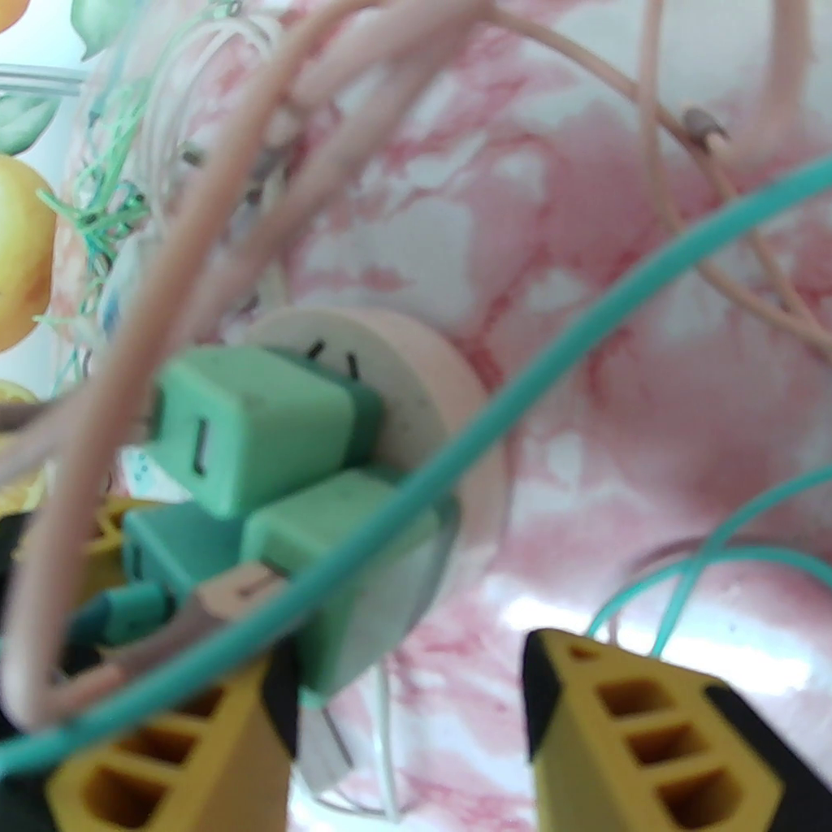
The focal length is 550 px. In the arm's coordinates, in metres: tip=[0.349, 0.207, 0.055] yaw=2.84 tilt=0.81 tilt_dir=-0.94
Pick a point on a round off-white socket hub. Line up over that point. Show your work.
Round off-white socket hub: at (426, 383)
Spot straight below the gripper: (566, 570)
Error right in the image: about -0.025 m
Error up in the image: about 0.050 m
Image right, in the arm's axes = (cos(yaw), sin(yaw)) = (cos(2.84), sin(2.84)) = (-0.955, 0.297)
Image up, in the arm's axes = (-sin(yaw), cos(yaw)) = (-0.297, -0.955)
Move = error right * image right + error up * image up = -0.025 * (-0.955, 0.297) + 0.050 * (-0.297, -0.955) = (0.009, -0.055) m
Goal = tip + move = (0.349, 0.207) + (0.009, -0.055) = (0.358, 0.152) m
Length of the move = sqrt(0.009^2 + (-0.055)^2) = 0.056 m
Already lined up (within 0.02 m)? 0.056 >= 0.02, so no
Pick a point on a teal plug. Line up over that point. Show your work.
Teal plug: at (253, 426)
Spot straight below the gripper: (566, 570)
Error right in the image: about -0.029 m
Error up in the image: about 0.043 m
Image right, in the arm's axes = (cos(yaw), sin(yaw)) = (cos(2.84), sin(2.84)) = (-0.955, 0.297)
Image up, in the arm's axes = (-sin(yaw), cos(yaw)) = (-0.297, -0.955)
Move = error right * image right + error up * image up = -0.029 * (-0.955, 0.297) + 0.043 * (-0.297, -0.955) = (0.015, -0.050) m
Goal = tip + move = (0.349, 0.207) + (0.015, -0.050) = (0.364, 0.157) m
Length of the move = sqrt(0.015^2 + (-0.050)^2) = 0.052 m
Already lined up (within 0.02 m)? 0.052 >= 0.02, so no
